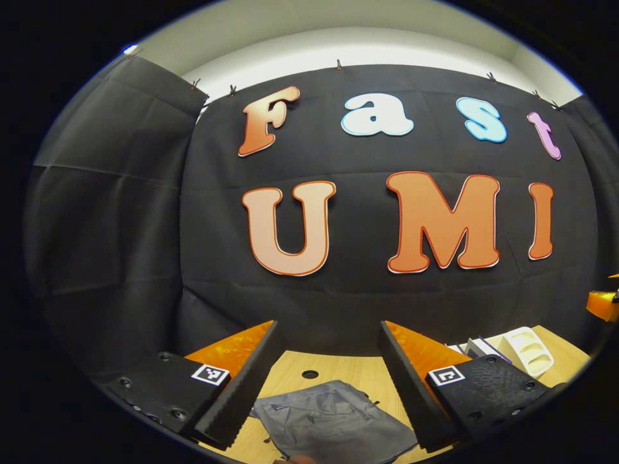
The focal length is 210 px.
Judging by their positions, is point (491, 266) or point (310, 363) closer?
point (491, 266)

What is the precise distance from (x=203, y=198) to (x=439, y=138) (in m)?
0.874

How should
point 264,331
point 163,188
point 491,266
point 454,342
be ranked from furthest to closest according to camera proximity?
1. point 163,188
2. point 454,342
3. point 491,266
4. point 264,331

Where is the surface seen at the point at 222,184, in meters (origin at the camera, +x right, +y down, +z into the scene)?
(-0.336, -0.204, 0.719)

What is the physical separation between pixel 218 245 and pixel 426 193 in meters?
0.725

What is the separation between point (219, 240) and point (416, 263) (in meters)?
0.672

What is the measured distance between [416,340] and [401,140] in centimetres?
62.7

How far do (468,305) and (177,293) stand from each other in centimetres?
111.2

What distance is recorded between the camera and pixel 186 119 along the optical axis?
0.716 m

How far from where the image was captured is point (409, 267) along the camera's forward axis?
543 mm

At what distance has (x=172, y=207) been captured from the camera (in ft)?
2.359

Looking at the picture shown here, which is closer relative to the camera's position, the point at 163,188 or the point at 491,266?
the point at 491,266

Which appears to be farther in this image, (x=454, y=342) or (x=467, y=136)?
(x=454, y=342)

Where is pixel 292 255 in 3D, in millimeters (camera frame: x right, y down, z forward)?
(-54, 84, 642)

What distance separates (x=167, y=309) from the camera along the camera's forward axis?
64.1cm

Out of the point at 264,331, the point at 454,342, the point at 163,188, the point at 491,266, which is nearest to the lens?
the point at 264,331

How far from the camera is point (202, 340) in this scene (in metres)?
0.692

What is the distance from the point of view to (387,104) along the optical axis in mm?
539

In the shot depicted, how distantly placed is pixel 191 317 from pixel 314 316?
54.5 centimetres

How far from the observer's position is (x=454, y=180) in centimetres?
47.2

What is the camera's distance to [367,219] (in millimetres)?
575

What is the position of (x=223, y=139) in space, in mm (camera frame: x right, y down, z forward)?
(-368, -436, 729)

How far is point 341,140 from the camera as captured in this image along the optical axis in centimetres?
59.6
